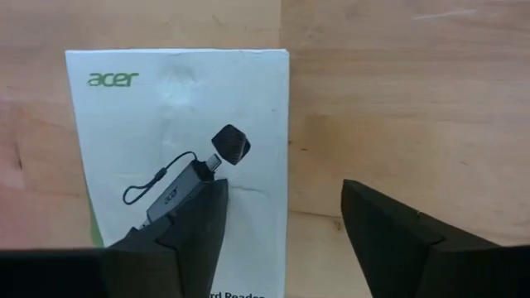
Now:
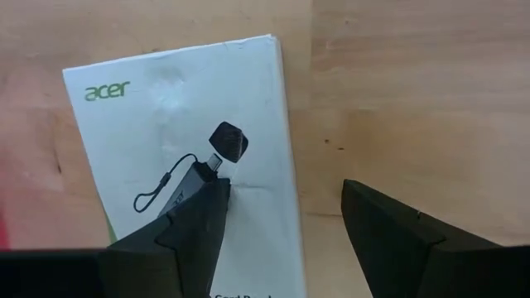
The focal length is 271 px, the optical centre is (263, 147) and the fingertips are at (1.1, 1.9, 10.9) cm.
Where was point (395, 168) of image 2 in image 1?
[353, 169]
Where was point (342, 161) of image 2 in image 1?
[305, 161]
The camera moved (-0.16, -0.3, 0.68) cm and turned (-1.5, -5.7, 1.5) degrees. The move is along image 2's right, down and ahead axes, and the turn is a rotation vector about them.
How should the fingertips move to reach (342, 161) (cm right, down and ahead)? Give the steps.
In image 1: (305, 161)
Lens distortion: small
Corrected for the turn = (305, 161) rotated by (1.5, 5.7, -1.5) degrees = (333, 153)
Shift in x = 333 - 342 = -9 px, too small to triangulate
Depth: about 10.2 cm
Right of the camera = (x - centre x) * depth / focal length = (342 - 263) * 10.2 / 271 = 3.0 cm
Down from the camera = (y - centre y) * depth / focal length = (161 - 147) * 10.2 / 271 = 0.5 cm
Offset = (right, down, depth) - fingertips = (3.0, 0.5, 10.2) - (1.1, 1.9, 10.9) = (1.9, -1.4, -0.7) cm
Between the fingers? maybe
